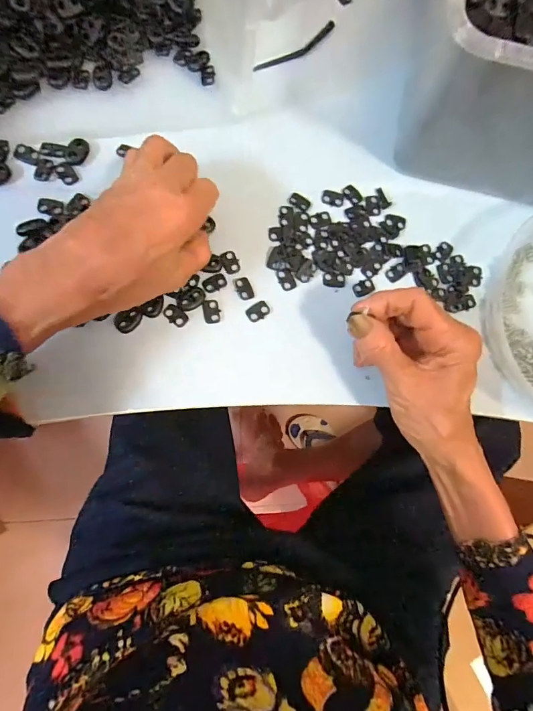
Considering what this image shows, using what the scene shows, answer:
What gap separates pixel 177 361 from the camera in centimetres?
30.7

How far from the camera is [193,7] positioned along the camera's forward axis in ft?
1.08

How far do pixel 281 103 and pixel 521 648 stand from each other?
17.71 inches

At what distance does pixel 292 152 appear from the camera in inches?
13.52

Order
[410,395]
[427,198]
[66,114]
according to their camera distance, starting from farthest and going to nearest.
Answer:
[427,198] > [66,114] > [410,395]

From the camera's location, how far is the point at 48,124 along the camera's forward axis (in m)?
0.31

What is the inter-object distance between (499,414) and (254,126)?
1.032ft

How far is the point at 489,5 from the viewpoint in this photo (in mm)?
287

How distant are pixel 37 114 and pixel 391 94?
291 mm

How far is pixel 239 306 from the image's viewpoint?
1.035ft

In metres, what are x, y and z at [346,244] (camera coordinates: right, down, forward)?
(0.066, -0.092, 0.333)

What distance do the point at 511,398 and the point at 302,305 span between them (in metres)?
0.19

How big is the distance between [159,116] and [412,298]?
0.822ft

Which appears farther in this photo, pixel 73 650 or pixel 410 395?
pixel 73 650

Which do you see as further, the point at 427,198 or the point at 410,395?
the point at 427,198

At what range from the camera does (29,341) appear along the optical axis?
223mm

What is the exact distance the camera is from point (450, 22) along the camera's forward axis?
0.22m

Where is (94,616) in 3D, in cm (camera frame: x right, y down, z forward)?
(-14.1, 21.4, 33.2)

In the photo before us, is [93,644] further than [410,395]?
Yes

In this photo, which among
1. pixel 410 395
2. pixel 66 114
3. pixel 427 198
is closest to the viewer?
pixel 410 395

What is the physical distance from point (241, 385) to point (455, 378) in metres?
0.15

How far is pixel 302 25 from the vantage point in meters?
0.36

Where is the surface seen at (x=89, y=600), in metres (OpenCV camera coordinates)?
(-0.154, 0.213, 0.352)
